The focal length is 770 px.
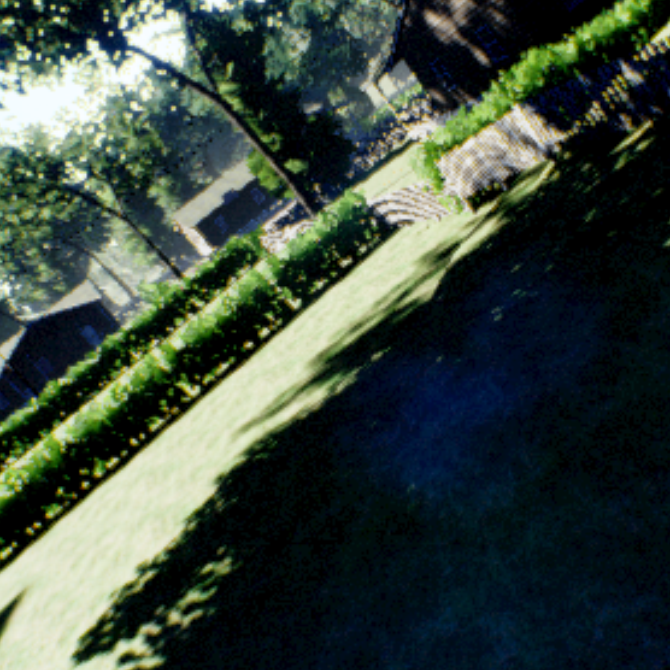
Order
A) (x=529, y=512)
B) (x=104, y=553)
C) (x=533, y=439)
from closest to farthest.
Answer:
1. (x=529, y=512)
2. (x=533, y=439)
3. (x=104, y=553)

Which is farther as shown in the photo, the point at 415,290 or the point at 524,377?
the point at 415,290

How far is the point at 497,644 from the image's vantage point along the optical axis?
265 inches

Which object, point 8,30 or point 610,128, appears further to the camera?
point 8,30

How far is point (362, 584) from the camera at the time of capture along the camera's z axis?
9.09 metres

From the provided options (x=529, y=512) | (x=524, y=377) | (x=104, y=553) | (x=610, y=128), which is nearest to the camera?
(x=529, y=512)

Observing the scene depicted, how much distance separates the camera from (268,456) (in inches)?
608

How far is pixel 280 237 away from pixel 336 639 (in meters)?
35.6

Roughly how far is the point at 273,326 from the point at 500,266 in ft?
47.5

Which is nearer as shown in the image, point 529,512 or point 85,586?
point 529,512

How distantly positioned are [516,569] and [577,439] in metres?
1.44

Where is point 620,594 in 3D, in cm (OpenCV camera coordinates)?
(230, 207, 613)

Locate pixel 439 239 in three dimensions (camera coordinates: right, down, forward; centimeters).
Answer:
(293, -263, 2102)

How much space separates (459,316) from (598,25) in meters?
12.8

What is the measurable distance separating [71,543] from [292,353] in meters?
7.48

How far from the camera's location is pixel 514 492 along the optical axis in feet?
26.2

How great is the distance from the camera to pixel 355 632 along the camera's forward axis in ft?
27.5

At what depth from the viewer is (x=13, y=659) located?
52.2ft

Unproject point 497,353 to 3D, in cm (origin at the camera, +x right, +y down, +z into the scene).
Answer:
(230, 25, 1070)

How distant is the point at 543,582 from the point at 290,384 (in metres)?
12.5

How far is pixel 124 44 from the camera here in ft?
115

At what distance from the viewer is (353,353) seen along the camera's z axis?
17.5 metres

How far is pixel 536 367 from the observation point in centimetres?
946
